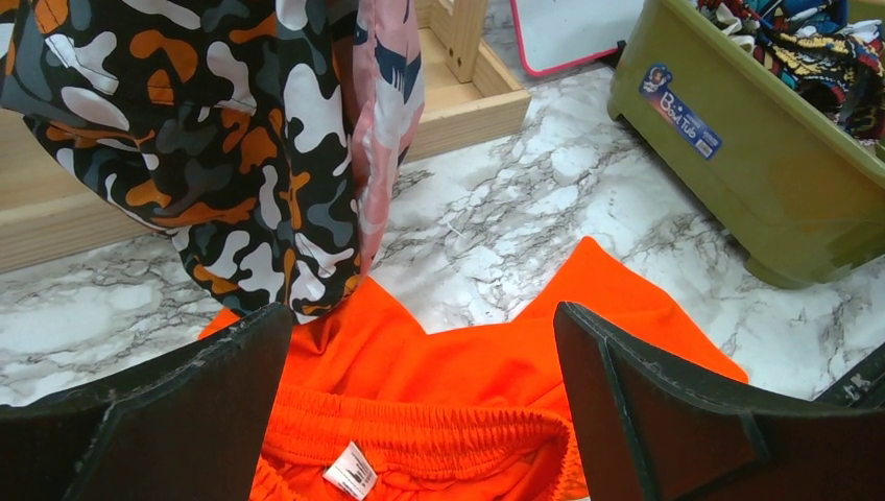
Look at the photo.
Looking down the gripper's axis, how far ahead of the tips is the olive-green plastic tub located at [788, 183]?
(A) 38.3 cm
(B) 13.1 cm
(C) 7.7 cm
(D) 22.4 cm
(D) 22.4 cm
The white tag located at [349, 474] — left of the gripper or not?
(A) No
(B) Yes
(B) Yes
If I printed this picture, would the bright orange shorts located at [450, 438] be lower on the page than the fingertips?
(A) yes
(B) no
(A) yes
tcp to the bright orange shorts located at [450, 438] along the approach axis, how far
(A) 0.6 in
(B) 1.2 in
(A) 0.6 in
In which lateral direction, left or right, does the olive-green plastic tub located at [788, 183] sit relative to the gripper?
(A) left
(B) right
(B) right
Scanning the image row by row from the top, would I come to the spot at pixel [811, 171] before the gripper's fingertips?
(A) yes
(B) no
(A) yes
